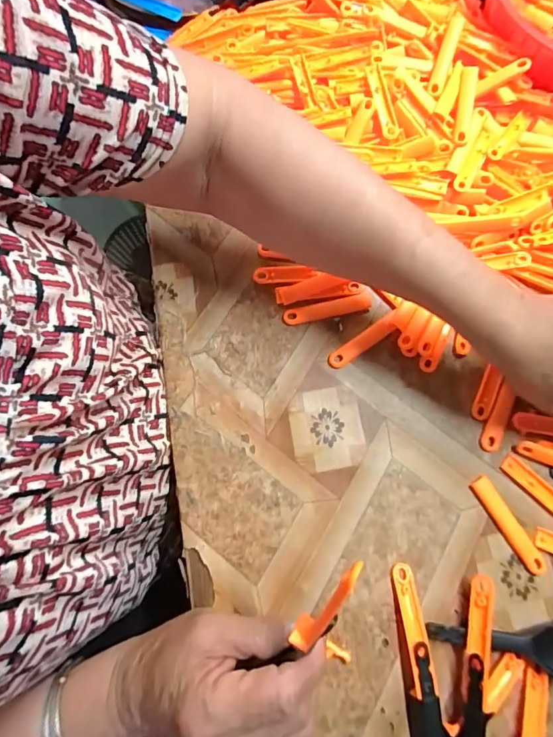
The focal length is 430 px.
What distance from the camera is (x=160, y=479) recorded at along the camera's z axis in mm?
349

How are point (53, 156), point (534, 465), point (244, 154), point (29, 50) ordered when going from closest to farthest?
point (29, 50) < point (53, 156) < point (244, 154) < point (534, 465)

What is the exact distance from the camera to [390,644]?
1.066 feet

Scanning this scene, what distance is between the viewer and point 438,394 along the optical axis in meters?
0.36

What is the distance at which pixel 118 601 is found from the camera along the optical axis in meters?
0.33

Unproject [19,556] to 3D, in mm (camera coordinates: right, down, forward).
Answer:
(-121, 86, 222)

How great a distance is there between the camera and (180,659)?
0.890ft

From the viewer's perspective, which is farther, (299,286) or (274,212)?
(299,286)

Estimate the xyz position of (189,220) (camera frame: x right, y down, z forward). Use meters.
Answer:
(-0.077, -0.139, 0.381)

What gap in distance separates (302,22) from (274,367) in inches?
13.77

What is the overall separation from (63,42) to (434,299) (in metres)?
0.23

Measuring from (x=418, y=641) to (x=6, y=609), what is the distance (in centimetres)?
25.2

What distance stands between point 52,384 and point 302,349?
0.633 ft

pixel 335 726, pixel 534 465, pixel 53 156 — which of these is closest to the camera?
pixel 53 156

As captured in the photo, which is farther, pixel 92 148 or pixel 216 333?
pixel 216 333

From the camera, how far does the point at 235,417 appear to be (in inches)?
13.79

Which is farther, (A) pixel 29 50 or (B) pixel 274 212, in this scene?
(B) pixel 274 212

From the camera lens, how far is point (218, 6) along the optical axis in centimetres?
41.0

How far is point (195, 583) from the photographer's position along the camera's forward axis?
0.33 metres

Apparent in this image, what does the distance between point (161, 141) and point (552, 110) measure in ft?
1.26

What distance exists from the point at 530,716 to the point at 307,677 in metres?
0.17

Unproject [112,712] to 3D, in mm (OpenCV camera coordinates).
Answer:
(-100, 208, 299)

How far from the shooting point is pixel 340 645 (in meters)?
0.32
